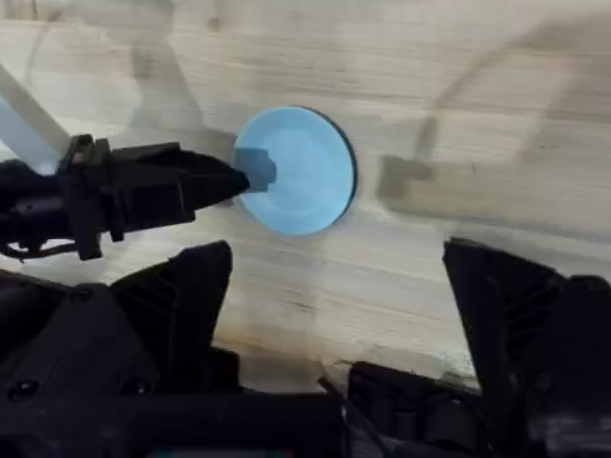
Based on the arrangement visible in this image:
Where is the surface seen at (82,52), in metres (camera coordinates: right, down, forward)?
(-0.216, -0.171, 0.463)

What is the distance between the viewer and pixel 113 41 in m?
0.447

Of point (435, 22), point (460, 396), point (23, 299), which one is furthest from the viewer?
point (23, 299)

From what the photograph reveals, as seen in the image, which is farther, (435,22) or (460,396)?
(460,396)

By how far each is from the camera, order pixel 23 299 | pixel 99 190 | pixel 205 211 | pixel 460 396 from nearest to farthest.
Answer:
pixel 99 190, pixel 460 396, pixel 205 211, pixel 23 299

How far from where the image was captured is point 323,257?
0.430m

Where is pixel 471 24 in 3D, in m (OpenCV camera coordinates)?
(0.121, -0.150, 0.331)

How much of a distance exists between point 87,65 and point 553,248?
45.6 centimetres

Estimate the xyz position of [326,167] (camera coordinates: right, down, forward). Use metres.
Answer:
(0.018, -0.053, 0.399)

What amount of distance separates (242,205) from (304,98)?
11.8cm

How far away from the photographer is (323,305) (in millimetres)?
444

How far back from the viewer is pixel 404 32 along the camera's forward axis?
0.350m

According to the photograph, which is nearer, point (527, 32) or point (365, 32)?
point (527, 32)

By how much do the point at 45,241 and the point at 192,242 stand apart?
6.14 inches

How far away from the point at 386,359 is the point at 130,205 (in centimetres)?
26.4

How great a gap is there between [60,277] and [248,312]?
0.244 metres

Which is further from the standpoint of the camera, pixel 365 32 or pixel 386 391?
pixel 386 391

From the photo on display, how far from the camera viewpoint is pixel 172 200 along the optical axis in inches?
13.11

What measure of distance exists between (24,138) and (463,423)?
39.4cm

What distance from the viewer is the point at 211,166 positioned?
0.375 meters

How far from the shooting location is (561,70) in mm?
318

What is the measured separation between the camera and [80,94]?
0.478 m

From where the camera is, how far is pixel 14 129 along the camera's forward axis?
301 millimetres
